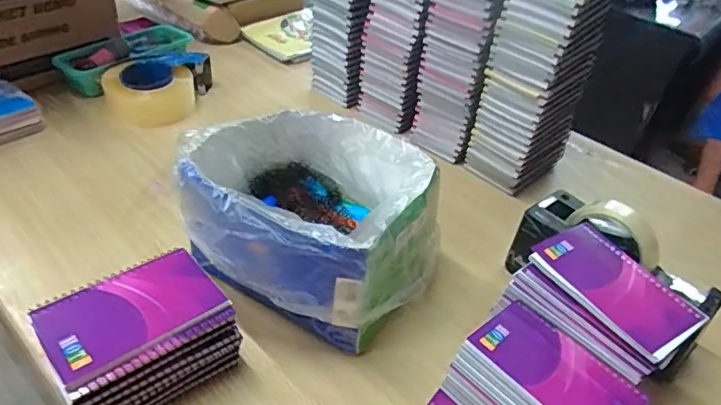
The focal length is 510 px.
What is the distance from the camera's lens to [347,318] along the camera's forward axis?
46.4cm

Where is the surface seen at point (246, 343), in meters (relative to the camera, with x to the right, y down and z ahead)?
(-0.107, 0.132, 0.481)

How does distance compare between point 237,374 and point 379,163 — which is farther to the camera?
point 379,163

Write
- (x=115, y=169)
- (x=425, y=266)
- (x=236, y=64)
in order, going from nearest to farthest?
(x=425, y=266)
(x=115, y=169)
(x=236, y=64)

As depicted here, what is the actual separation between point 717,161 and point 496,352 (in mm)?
2491

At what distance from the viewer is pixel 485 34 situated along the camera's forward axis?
26.00 inches

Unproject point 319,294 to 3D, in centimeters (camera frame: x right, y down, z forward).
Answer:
(-3.5, 7.9, 43.7)

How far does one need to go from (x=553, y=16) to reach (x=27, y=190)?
702mm

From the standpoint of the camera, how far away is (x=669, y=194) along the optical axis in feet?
2.69

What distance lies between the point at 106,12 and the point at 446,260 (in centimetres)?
78.9

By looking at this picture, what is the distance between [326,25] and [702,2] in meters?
2.29

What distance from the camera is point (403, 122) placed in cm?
84.0

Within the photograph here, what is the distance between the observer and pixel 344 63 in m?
0.86

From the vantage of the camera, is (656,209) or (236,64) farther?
(236,64)

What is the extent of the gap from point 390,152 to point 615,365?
0.30 meters

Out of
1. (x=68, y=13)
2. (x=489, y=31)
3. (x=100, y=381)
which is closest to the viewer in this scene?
(x=100, y=381)

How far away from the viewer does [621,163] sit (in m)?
0.86

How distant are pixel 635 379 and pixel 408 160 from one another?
0.956ft

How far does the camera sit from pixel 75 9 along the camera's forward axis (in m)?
0.86

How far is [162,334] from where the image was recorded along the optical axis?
0.40m

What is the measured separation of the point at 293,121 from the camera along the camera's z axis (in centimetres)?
60.2

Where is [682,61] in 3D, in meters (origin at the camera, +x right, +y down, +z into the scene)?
(1.171, -0.513, 1.866)
